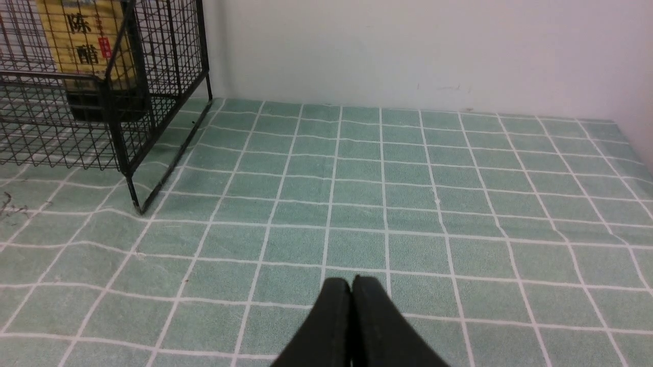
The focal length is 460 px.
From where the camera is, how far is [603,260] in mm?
360

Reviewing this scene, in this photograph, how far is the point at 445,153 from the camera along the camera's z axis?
1.608 ft

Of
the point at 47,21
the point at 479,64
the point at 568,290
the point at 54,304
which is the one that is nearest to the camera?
the point at 54,304

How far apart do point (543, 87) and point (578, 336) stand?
1.125 feet

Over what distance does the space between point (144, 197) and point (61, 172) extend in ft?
0.311

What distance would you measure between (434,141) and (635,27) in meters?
0.248

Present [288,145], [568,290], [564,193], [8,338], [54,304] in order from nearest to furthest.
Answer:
1. [8,338]
2. [54,304]
3. [568,290]
4. [564,193]
5. [288,145]

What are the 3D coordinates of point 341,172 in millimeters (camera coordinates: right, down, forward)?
(5, -20, 452)

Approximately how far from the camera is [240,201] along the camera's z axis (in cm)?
40.7

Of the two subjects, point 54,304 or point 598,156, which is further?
point 598,156

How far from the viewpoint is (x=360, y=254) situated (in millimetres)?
356

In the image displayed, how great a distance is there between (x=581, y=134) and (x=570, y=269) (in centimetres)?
24.6

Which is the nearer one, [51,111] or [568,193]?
[568,193]

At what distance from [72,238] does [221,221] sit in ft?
0.363

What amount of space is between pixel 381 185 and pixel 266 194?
0.352 feet

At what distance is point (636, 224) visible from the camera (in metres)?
0.400

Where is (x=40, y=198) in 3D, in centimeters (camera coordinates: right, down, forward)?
(-25.2, 0.5, 39.6)

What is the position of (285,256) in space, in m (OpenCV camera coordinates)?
(-0.038, 0.049, 0.350)

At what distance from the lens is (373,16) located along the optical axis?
0.511 meters

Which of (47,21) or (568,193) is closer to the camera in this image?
(47,21)

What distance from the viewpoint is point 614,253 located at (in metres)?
0.367

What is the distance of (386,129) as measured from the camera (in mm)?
531

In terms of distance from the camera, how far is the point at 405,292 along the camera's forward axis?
32.5cm
